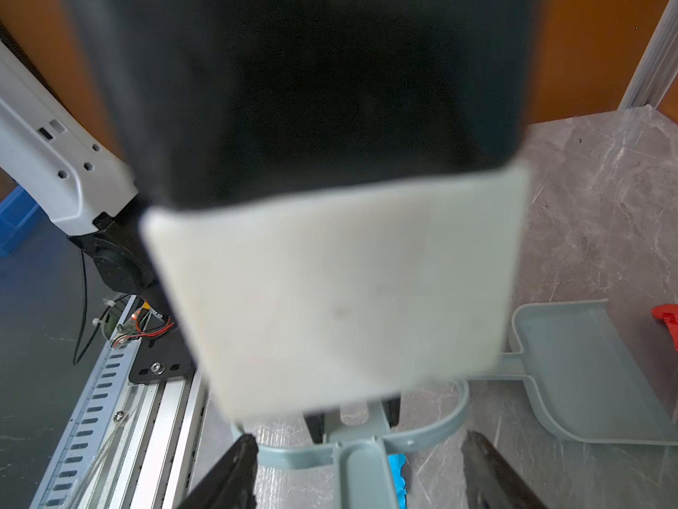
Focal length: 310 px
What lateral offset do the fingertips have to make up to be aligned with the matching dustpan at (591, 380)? 21.6 cm right.
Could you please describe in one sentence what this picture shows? A blurry black and white object fills the upper middle of this close-up view, with grey-green plastic items, including one shaped like a dustpan, on a scratched grey surface below, and a white robot arm and metal rails to the left.
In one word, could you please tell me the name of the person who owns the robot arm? Unknown.
